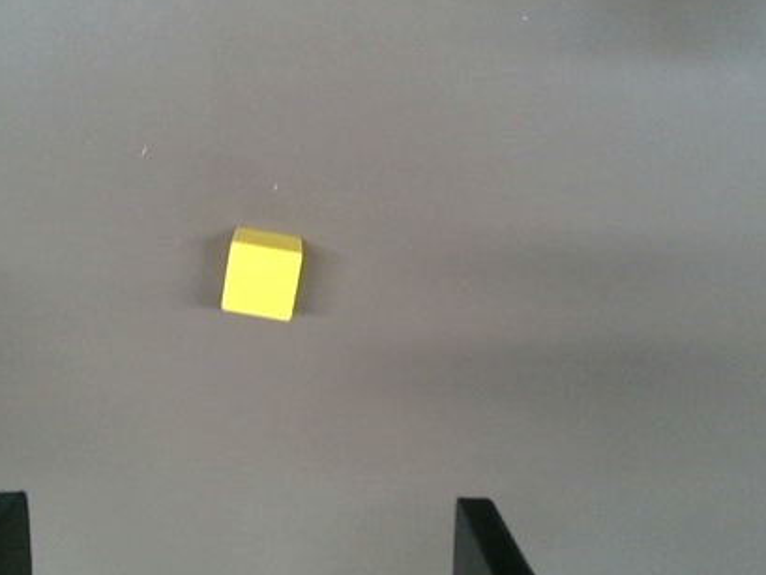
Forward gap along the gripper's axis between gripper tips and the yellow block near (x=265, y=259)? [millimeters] 338
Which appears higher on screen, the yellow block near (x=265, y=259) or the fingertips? the yellow block near (x=265, y=259)
